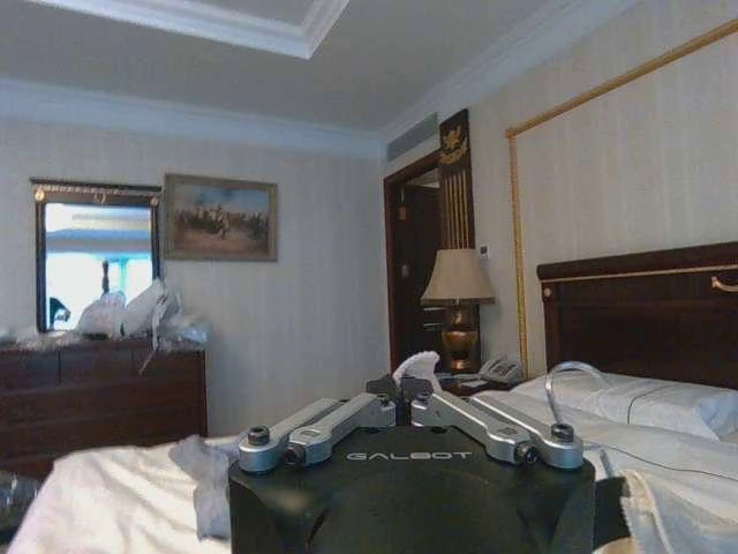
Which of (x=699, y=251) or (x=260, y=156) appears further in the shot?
(x=260, y=156)

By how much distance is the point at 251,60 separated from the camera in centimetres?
270.9

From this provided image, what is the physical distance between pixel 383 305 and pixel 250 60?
2137 mm

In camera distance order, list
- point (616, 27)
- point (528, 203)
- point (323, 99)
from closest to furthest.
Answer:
point (616, 27)
point (528, 203)
point (323, 99)

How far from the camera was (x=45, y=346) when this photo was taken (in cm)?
243.6

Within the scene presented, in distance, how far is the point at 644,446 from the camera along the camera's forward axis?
42.20 inches

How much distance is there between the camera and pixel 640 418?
1.504m

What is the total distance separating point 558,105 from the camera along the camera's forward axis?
230.5cm

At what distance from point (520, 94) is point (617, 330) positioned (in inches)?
55.52

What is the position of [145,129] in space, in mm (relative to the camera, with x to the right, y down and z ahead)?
(-1581, -1074, 3166)

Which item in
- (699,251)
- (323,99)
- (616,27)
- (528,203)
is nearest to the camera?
(699,251)

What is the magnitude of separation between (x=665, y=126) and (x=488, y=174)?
3.500 feet

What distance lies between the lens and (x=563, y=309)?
2245mm

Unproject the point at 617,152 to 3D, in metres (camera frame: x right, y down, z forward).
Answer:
(1.112, -0.587, 2.038)

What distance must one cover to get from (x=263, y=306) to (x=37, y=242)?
1.490 meters

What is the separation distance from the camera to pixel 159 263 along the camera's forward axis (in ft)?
10.279

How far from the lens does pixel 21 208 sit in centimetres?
281.7

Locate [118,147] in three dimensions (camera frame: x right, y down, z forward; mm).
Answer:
(-1729, -928, 3082)

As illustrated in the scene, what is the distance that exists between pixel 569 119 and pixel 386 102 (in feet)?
4.945

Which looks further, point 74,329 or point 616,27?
point 74,329

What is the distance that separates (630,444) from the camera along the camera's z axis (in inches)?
42.95

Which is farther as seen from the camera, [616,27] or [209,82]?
[209,82]

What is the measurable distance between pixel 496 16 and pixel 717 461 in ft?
7.526
